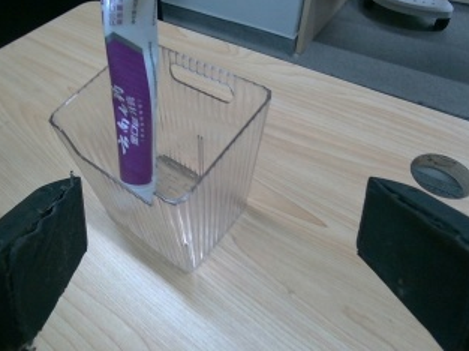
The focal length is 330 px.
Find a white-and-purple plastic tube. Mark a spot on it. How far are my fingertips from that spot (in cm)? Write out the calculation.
Where the fingertips would meet: pixel (220, 189), depth ≈ 11.2 cm
White-and-purple plastic tube: pixel (129, 6), depth ≈ 19.3 cm
Ahead = object depth - fingertip depth = 19.3 - 11.2 = 8.1 cm
Right of the fingertips ≈ -4.7 cm
Down from the fingertips ≈ -10.4 cm
Total distance = sqrt(ahead^2 + right^2 + down^2) = sqrt(8.1^2 + (-4.7)^2 + (-10.4)^2) = 14.0 cm
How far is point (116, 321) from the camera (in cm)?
22.5
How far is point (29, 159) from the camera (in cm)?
32.6
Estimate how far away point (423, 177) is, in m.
0.29
